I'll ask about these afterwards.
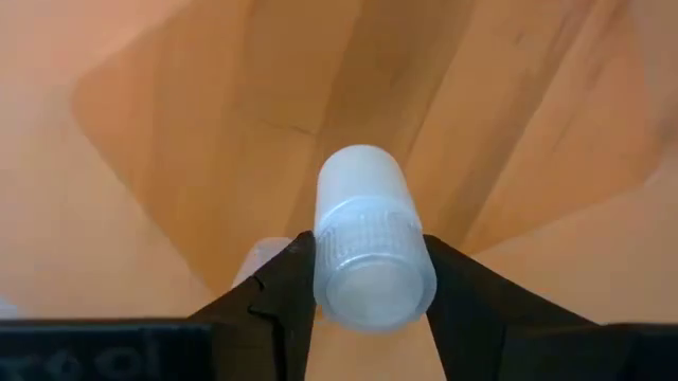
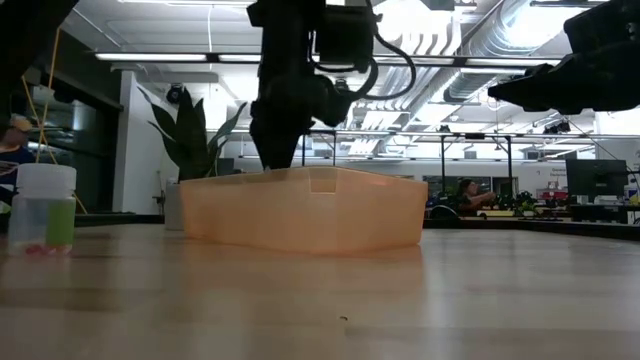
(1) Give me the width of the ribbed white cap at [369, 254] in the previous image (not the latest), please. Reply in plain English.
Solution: 1.2 inches
